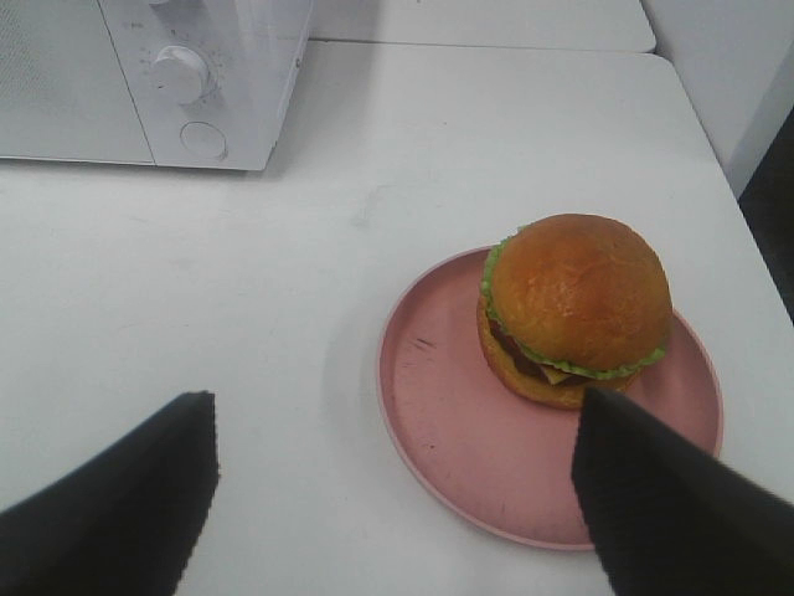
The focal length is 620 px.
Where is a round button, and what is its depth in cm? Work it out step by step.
Position in the image: (202, 139)
Edge pixels: (182, 132), (226, 147)
Apparent size = √((226 - 182)² + (147 - 132)²) = 46 px
Physical size ≈ 3.5 cm
Distance from the camera = focal length · physical size / apparent size = 620 · 3.5 / 46 = 47.2 cm
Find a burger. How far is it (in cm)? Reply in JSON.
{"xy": [575, 309], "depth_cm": 31.3}
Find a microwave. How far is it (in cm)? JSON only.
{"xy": [180, 83], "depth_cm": 43.0}
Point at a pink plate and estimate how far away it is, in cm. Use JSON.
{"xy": [491, 452], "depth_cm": 36.4}
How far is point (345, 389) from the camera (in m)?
0.394
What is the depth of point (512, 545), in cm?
33.2
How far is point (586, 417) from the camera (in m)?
0.116
